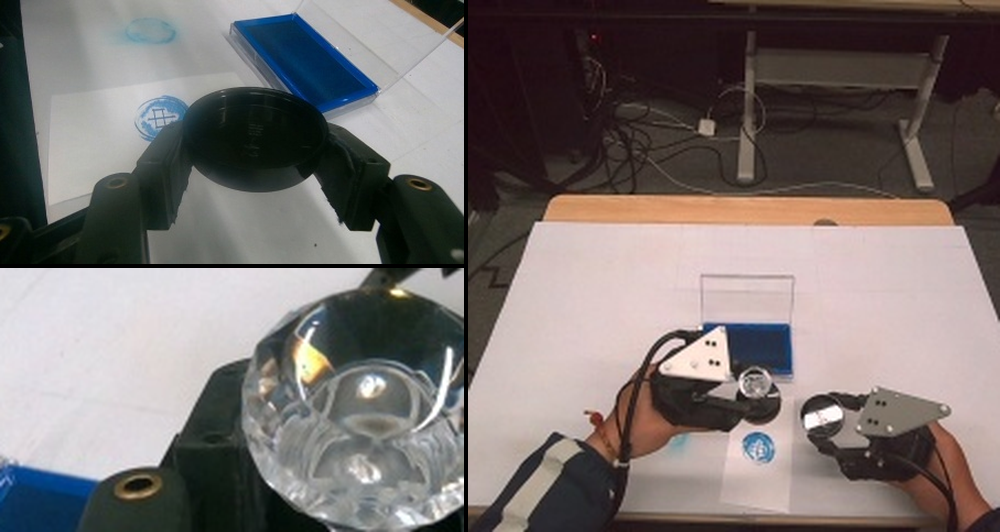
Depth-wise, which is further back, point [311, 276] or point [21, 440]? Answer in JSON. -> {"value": "point [311, 276]"}
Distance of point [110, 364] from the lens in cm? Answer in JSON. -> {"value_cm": 32.2}
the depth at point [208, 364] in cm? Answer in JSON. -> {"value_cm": 31.1}
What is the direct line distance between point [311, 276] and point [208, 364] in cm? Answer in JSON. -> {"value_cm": 10.0}
